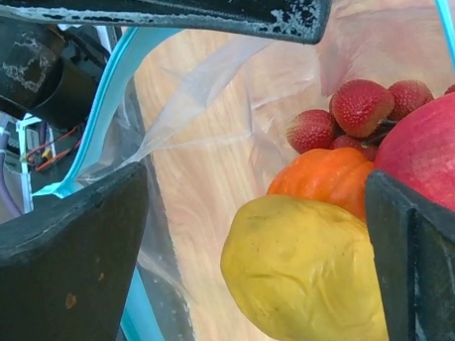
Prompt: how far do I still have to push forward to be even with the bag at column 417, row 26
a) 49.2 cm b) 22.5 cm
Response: b

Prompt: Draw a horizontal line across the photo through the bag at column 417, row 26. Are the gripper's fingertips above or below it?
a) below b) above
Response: a

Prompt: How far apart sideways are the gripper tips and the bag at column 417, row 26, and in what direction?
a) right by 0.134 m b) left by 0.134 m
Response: a

